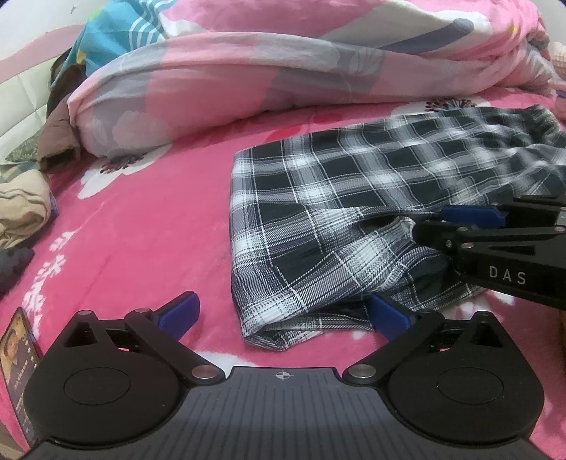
How far do you reckon the pink bed sheet at (x=141, y=226) is from point (x=276, y=432)? Use centimeters. Round it.
Answer: 26
Looking at this photo, is point (x=161, y=76) or the black-and-white plaid garment at (x=353, y=212) farther from where the picture was taken?
Answer: point (x=161, y=76)
Camera distance of point (x=458, y=333)? Use centimeters. Round it.
Answer: 7
the depth at point (x=276, y=432)? Use centimeters. Round it.
Answer: 4
Give me the range from the camera to the rumpled pink duvet at (x=283, y=70). Use centimeters. Round it.
Answer: 31
How distant is point (x=304, y=324) from the rumpled pink duvet at (x=283, y=70)? Use centimeters. Round it.
Answer: 32
The pink bed sheet at (x=141, y=226) — depth? Use centimeters. Round it.
Answer: 25
